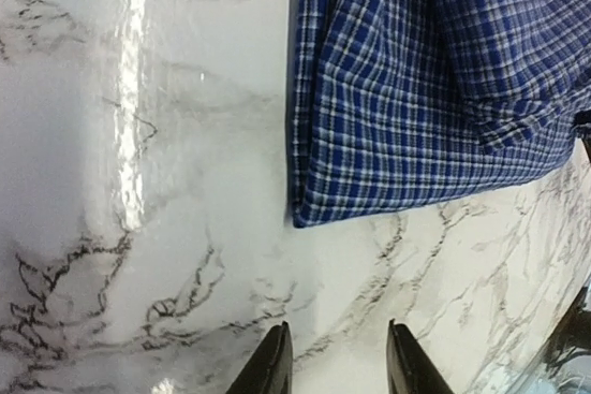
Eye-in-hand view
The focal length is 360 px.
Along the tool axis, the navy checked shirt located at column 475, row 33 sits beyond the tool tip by 0.044 m.
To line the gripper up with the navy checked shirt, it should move 0.041 m right and 0.078 m up.
